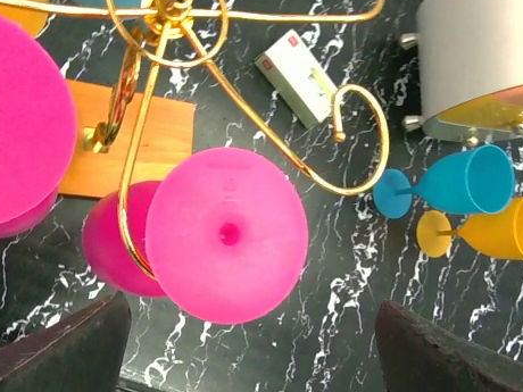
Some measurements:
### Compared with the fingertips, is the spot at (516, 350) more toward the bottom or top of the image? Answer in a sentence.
The spot at (516, 350) is closer to the bottom edge than the fingertips.

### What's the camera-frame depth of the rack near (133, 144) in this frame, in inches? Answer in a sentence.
I'd estimate 7.4 inches.

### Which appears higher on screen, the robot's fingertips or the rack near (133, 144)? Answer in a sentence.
The rack near (133, 144) is higher in the frame.

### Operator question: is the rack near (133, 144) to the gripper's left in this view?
Yep

